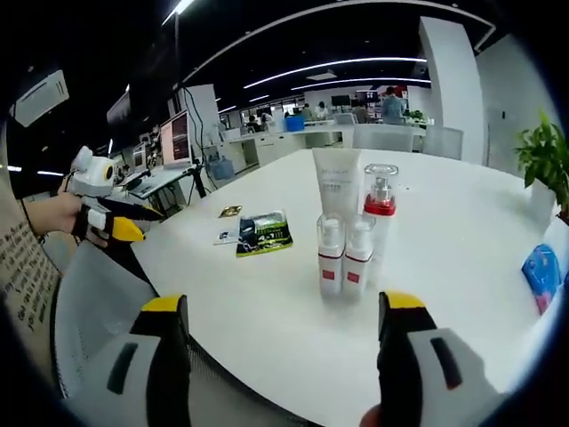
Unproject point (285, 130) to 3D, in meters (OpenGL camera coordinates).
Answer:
(0.048, 1.362, -2.878)

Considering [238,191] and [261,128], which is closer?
[238,191]

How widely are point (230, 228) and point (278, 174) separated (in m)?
0.401

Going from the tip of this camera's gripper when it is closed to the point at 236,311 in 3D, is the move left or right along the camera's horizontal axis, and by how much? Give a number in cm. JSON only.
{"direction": "left", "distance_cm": 7.8}

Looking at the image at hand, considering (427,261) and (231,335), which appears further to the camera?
(427,261)

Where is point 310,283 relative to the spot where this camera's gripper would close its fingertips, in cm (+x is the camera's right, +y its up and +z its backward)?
(3.1, -5.2, -14.0)

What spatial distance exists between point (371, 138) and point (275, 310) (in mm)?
1211

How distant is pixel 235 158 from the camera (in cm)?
369.9

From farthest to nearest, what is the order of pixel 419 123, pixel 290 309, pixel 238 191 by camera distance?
pixel 419 123 > pixel 238 191 > pixel 290 309

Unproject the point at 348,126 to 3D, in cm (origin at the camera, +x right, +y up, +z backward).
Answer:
(101.4, 132.4, -253.2)

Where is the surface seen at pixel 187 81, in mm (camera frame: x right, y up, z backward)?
(-2424, 3331, -3399)

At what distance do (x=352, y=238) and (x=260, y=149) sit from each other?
3.099m

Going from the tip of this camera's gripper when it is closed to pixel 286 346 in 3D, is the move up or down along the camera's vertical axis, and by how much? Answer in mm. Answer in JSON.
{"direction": "down", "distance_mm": 105}

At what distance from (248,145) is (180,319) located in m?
4.079

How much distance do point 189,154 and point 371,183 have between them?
677 mm

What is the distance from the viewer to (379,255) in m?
0.207

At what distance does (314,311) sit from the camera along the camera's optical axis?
0.222 metres

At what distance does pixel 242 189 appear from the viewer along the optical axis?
2.329 ft

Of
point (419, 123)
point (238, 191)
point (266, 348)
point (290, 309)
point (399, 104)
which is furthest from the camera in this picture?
point (419, 123)

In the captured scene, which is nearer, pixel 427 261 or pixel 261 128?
pixel 427 261

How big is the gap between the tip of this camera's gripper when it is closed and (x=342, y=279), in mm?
111

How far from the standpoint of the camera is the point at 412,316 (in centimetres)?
6.5

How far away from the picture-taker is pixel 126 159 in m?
3.691

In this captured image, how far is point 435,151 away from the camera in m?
1.203

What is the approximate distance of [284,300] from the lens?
24.8 cm

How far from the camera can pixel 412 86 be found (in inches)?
141.39

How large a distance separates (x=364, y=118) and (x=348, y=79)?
234.5 cm
